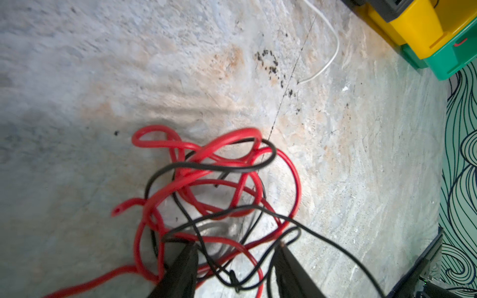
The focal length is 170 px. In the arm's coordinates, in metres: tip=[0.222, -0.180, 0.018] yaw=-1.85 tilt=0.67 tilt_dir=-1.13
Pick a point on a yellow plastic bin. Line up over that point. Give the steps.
Yellow plastic bin: pixel (426, 26)
Spot straight below the gripper: (226, 242)
Gap right in the picture: about 0.228 m
Gap up in the picture: about 0.176 m
Picture right, in the arm's axes = (cos(yaw), sin(yaw)) = (cos(-1.85), sin(-1.85)) = (-0.276, -0.961)
Picture up, in the arm's axes = (-sin(yaw), cos(yaw)) = (0.961, -0.276)
Move = gap right * picture right + gap up * picture up = 0.228 * (-0.276, -0.961) + 0.176 * (0.961, -0.276) = (0.106, -0.268) m
Goal = tip + move = (0.222, -0.180) + (0.106, -0.268) = (0.328, -0.448) m
Length of the move = sqrt(0.106^2 + (-0.268)^2) = 0.288 m
Lined up before moving (within 0.02 m)? 0.288 >= 0.02, so no
